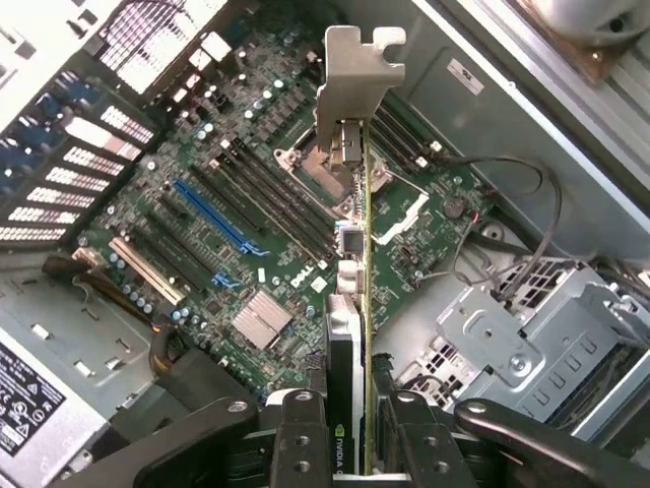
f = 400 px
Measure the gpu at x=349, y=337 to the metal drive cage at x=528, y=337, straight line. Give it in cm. 25.3 cm
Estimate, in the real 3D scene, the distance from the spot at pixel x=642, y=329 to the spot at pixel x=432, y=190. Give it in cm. 20.2 cm
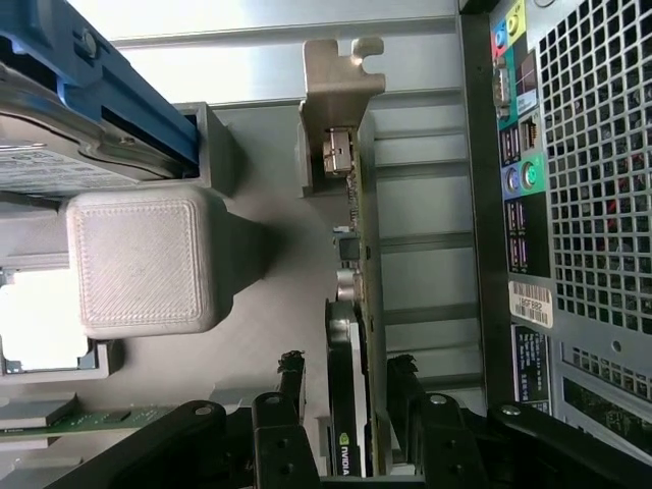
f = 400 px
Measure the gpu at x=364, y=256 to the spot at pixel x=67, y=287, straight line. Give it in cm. 15.4 cm
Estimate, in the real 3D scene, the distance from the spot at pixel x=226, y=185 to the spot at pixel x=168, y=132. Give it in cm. 5.7 cm
